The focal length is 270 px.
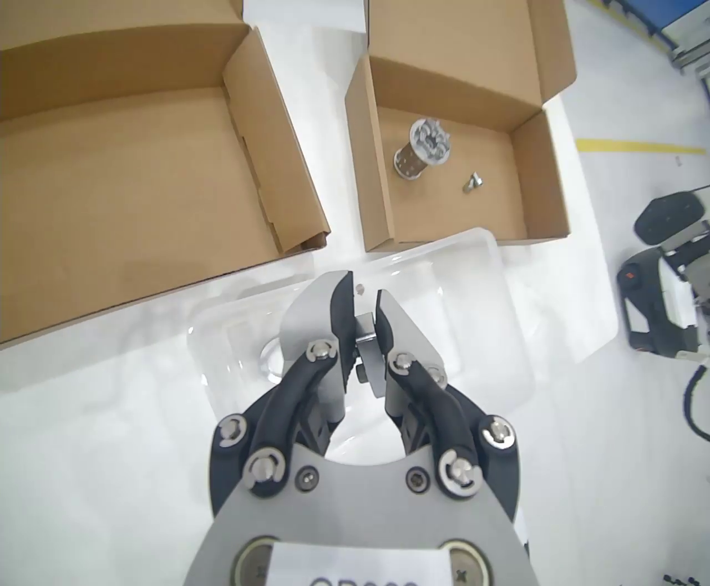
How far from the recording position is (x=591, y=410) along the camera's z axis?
139.1 cm

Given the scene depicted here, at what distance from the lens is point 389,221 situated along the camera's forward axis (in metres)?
0.266

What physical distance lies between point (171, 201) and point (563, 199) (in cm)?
51.4

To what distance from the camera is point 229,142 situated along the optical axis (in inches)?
11.08

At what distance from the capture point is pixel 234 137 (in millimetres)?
283

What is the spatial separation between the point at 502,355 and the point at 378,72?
0.356 meters

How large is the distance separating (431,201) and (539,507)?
1664 millimetres

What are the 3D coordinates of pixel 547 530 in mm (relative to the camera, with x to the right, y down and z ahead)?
(989, 1199, 1229)

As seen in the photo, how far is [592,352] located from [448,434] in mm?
619

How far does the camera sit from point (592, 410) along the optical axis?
1.395 meters

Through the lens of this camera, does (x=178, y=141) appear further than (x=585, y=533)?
No

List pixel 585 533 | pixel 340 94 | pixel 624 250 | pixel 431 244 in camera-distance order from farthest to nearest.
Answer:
1. pixel 624 250
2. pixel 585 533
3. pixel 340 94
4. pixel 431 244

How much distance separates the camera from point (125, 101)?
245 mm

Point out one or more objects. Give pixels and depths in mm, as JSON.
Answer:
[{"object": "small metal block", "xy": [366, 345], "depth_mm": 123}]

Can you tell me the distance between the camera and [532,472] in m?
1.211

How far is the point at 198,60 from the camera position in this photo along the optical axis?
245mm

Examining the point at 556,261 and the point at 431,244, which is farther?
the point at 556,261

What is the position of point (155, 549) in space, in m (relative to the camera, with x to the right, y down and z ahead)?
(-0.190, 0.244, 0.229)
